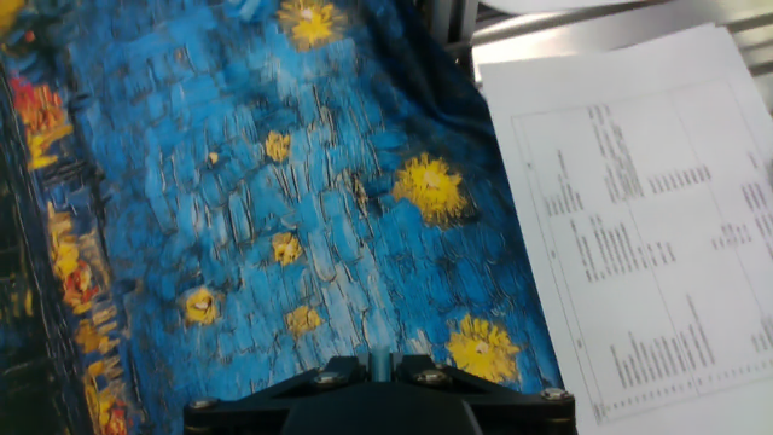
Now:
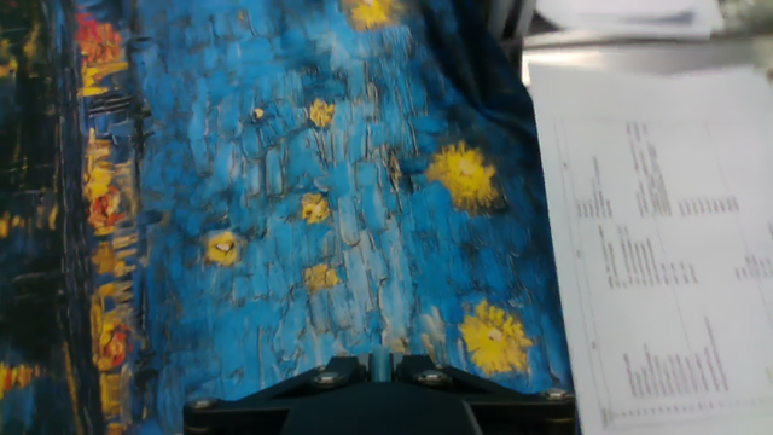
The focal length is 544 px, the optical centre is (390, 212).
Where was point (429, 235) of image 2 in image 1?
[404, 256]
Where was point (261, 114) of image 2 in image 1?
[216, 158]
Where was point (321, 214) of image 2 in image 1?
[294, 253]
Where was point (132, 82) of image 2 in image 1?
[80, 146]
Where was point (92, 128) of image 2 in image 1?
[50, 202]
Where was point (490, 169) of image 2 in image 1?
[456, 177]
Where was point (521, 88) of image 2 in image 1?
[473, 92]
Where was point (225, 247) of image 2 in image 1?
[203, 305]
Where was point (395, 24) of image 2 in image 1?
[339, 38]
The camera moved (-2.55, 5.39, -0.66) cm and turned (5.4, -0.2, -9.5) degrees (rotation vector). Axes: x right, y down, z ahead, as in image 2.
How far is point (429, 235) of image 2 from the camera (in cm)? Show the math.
Same point in image 1: (404, 256)
Lens distortion: small
With the camera's turn undone = (404, 256) rotated by (-5.4, 0.2, 9.5) degrees = (394, 310)
Parallax in y = 310 - 235 = 75 px
Pixels from centre = 310 - 212 = 98 px
Depth = (focal length * move down - pixels from centre * move ahead) / parallax = (544 * 5.39 - 98 * (-0.66)) / 75 = (2932.16 - (-64.68)) / 75 = 2996.84 / 75 = 40.0 cm
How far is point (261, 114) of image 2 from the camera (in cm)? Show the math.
Same point in image 1: (216, 158)
Lens distortion: small
With the camera's turn undone = (216, 158) rotated by (-5.4, 0.2, 9.5) degrees = (226, 182)
Parallax in y = 182 - 114 = 68 px
Pixels from centre = 182 - 212 = -30 px
Depth = (focal length * move down - pixels from centre * move ahead) / parallax = (544 * 5.39 - (-30) * (-0.66)) / 68 = (2932.16 - 19.8) / 68 = 2912.36 / 68 = 42.8 cm
